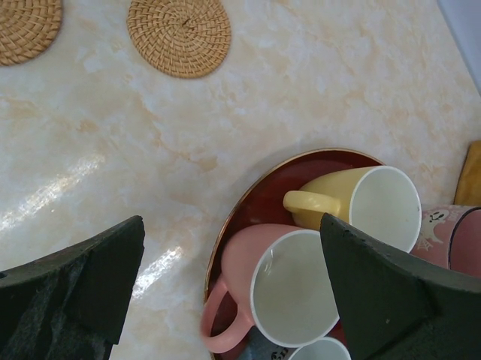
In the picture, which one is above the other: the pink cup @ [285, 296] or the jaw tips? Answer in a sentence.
The jaw tips appear above the pink cup @ [285, 296] in the picture.
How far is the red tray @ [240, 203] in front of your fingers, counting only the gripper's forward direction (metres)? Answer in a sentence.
Looking down the gripper's axis, the fingertips are behind the red tray @ [240, 203] by 0.082 meters.
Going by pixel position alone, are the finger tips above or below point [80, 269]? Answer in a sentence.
In the picture, the finger tips are above point [80, 269].
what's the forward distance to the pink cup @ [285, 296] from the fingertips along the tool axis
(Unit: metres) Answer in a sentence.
The approach depth from the fingertips to the pink cup @ [285, 296] is about 0.007 meters.
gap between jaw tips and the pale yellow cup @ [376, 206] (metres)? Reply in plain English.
Distance from the fingertips to the pale yellow cup @ [376, 206]: 0.184 meters.
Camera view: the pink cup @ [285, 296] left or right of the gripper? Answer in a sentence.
To reach the pink cup @ [285, 296], the hand has to go right.
